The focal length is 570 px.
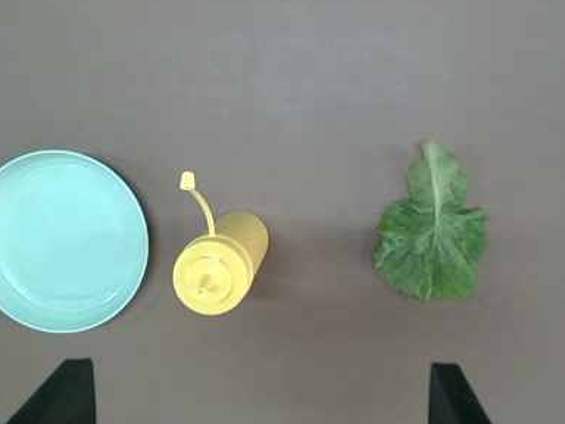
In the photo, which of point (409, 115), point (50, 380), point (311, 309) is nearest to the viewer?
point (50, 380)

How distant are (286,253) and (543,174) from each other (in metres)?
0.29

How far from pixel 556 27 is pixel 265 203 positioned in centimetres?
35.9

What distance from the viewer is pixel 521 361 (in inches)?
24.59

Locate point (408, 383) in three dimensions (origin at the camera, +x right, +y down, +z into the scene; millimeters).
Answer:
(140, 189, 639)

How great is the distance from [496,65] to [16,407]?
0.66m

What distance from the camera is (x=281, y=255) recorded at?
62.8 centimetres

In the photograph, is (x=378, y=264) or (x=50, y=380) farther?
(x=378, y=264)

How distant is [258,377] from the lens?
651 mm

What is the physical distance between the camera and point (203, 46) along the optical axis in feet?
1.97

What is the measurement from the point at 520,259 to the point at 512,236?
27 mm

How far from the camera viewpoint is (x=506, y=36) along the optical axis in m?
0.57

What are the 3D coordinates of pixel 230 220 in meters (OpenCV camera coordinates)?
(-0.051, 0.007, 0.565)

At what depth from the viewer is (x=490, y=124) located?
0.59 m

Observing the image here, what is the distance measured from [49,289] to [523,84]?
56.0 cm

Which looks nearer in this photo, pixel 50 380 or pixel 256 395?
pixel 50 380

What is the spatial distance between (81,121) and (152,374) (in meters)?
0.29

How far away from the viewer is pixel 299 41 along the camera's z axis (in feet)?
1.94

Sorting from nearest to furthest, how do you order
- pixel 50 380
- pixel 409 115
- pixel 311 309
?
1. pixel 50 380
2. pixel 409 115
3. pixel 311 309

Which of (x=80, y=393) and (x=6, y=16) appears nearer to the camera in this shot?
(x=80, y=393)

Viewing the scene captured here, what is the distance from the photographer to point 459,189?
58.8cm

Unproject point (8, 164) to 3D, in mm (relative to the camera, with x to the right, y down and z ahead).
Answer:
(-291, -51, 611)

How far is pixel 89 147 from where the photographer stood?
628 millimetres
